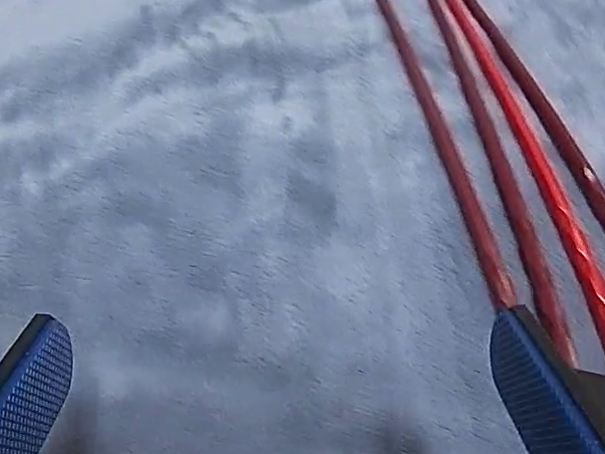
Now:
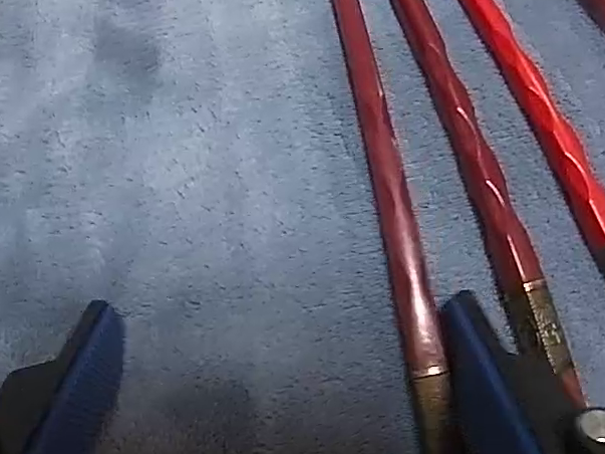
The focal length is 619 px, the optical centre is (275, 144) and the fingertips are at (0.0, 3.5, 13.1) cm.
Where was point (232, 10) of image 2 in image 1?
[384, 176]
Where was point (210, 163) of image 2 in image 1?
[371, 283]
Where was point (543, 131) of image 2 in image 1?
[585, 280]
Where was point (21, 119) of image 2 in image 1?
[236, 234]
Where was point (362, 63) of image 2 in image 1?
[475, 223]
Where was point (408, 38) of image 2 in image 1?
[506, 207]
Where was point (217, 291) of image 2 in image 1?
[375, 364]
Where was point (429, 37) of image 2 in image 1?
[519, 207]
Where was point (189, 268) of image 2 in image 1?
[357, 348]
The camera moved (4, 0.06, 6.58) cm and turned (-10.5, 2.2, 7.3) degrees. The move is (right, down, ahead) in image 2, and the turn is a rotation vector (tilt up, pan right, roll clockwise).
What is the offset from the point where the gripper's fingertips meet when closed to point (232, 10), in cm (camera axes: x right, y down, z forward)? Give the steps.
In image 1: (384, 176)
Lens distortion: small
With the camera's turn undone = (384, 176) rotated by (10.5, -2.2, -7.3) degrees = (356, 50)
Disparity in x = 356 − 232 = 124 px
Pixels from centre = 356 − 275 = 81 px
Depth = (focal length × move right − pixels from centre × move ahead) / disparity = (619 × 4 − 81 × 6.58) / 124 = (2476 − 532.98) / 124 = 1943.02 / 124 = 15.7 cm
Right of the camera = (x − centre x) × depth / focal length = (232 − 275) × 15.7 / 619 = -1.1 cm
Down from the camera = (y − centre y) × depth / focal length = (10 − 144) × 15.7 / 619 = -3.4 cm
From the fingertips = (right, down, depth) − fingertips = (-1.1, -3.4, 15.7) − (0.0, 3.5, 13.1) = (-1.1, -6.9, 2.6) cm
Between the fingers? no
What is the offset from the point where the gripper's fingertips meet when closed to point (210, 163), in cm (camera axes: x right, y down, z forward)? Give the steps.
In image 1: (371, 283)
Lens distortion: small
With the camera's turn undone = (371, 283) rotated by (10.5, -2.2, -7.3) degrees = (354, 156)
Disparity in x = 354 − 210 = 144 px
Pixels from centre = 354 − 275 = 79 px
Depth = (focal length × move right − pixels from centre × move ahead) / disparity = (619 × 4 − 79 × 6.58) / 144 = (2476 − 519.82) / 144 = 1956.18 / 144 = 13.6 cm
Right of the camera = (x − centre x) × depth / focal length = (210 − 275) × 13.6 / 619 = -1.4 cm
Down from the camera = (y − centre y) × depth / focal length = (163 − 144) × 13.6 / 619 = 0.4 cm
From the fingertips = (right, down, depth) − fingertips = (-1.4, 0.4, 13.6) − (0.0, 3.5, 13.1) = (-1.4, -3.1, 0.5) cm
Between the fingers? no
